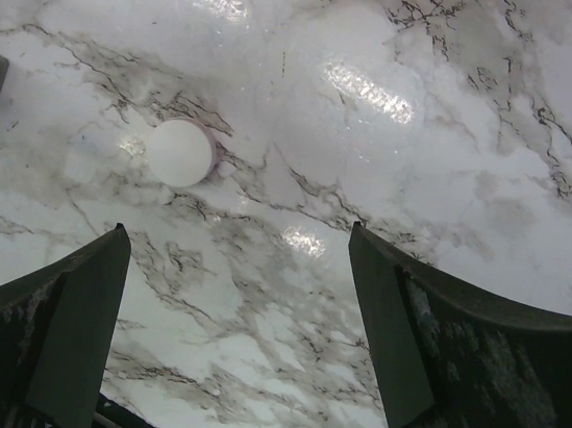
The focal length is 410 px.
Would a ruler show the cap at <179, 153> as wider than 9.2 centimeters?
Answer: no
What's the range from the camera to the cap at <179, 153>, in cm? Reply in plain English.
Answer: It's roughly 23.1 centimeters from the lens.
